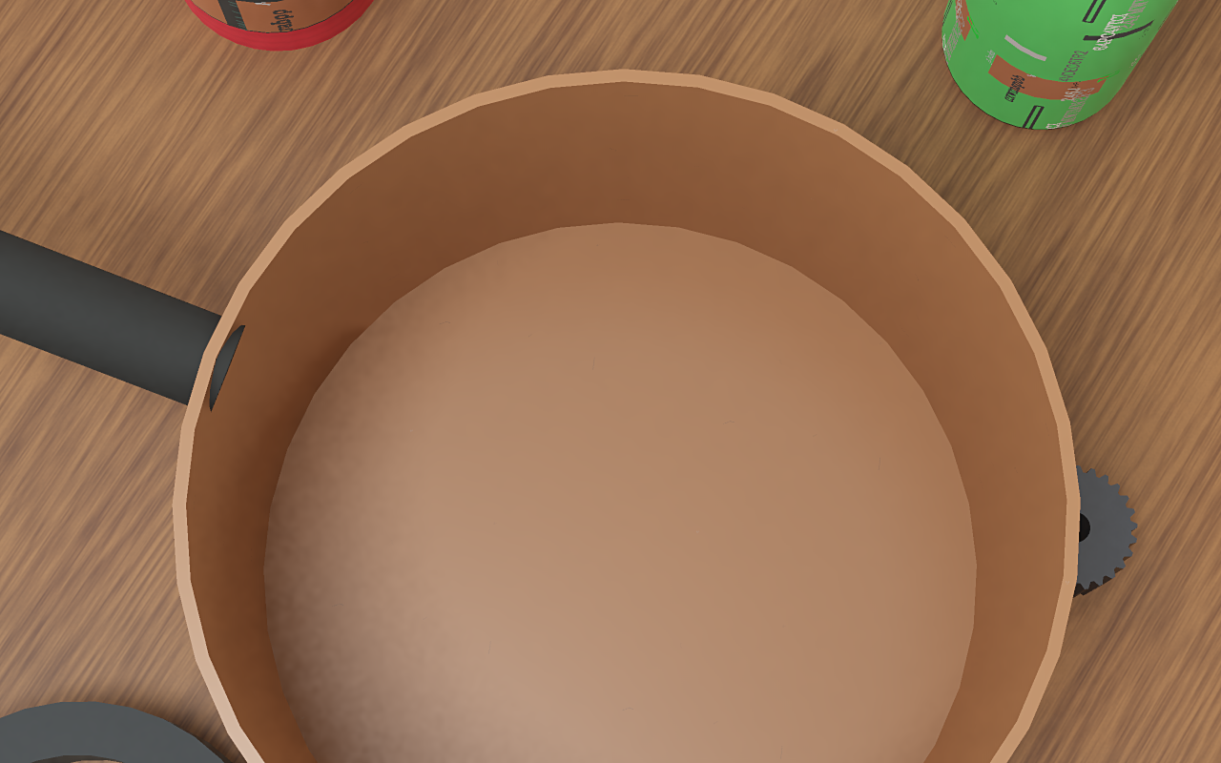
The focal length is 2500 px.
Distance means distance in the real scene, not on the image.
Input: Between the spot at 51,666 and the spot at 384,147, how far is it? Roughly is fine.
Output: Roughly 0.18 m.
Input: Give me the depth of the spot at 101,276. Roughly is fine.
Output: Roughly 0.56 m.
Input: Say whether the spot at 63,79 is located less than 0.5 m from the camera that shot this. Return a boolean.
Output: False
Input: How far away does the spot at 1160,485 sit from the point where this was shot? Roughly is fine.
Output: Roughly 0.67 m.
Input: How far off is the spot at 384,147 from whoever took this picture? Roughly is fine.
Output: Roughly 0.57 m.
